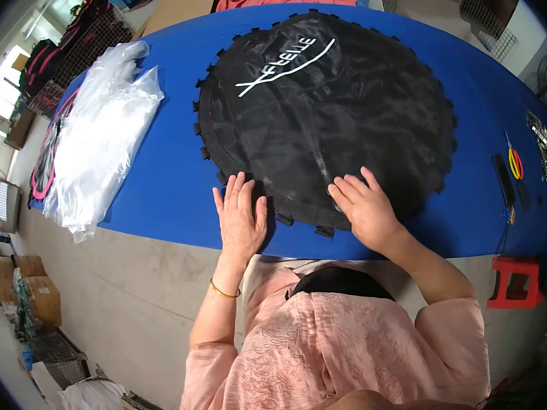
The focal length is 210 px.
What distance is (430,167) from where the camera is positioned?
383 mm

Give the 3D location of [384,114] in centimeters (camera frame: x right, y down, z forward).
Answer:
(26.4, -21.5, 41.7)

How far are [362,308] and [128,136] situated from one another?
0.711 metres

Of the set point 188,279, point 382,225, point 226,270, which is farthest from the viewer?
point 188,279

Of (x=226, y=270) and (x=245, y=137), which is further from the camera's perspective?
(x=245, y=137)

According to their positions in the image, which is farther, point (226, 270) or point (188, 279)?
point (188, 279)

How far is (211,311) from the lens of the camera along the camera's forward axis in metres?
0.353

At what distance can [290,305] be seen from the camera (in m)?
0.332

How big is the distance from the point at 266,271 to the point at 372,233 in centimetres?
31.8

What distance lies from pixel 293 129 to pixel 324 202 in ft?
0.591

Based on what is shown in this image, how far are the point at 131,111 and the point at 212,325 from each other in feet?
2.085

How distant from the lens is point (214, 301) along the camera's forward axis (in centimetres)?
35.9

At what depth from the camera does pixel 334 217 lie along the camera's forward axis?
41.0 centimetres

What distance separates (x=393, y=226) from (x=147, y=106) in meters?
0.700

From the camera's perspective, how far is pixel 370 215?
1.063 feet

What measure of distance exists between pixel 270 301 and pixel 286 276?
0.268ft

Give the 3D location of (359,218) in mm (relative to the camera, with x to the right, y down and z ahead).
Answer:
(146, 23, 335)

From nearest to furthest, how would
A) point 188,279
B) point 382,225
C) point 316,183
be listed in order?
1. point 382,225
2. point 316,183
3. point 188,279

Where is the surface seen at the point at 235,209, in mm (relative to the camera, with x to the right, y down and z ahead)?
(-69, 9, 379)

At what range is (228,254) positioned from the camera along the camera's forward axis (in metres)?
0.381

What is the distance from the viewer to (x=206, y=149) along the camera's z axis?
1.540ft

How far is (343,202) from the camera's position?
37.7 cm
